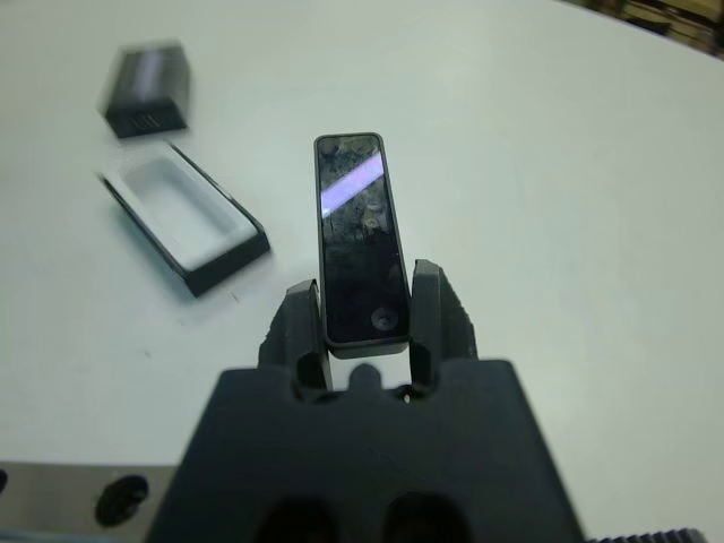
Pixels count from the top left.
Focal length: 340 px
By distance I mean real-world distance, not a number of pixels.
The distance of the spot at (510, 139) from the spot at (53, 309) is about 31.9 centimeters.
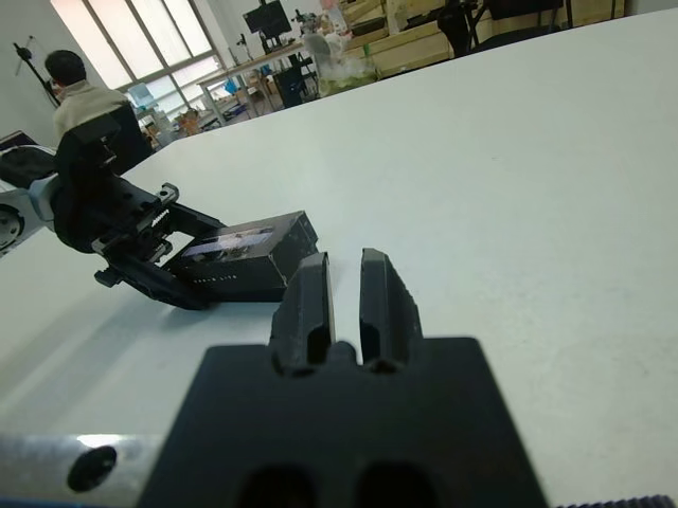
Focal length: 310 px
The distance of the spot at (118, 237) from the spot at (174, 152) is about 66.9 centimeters.
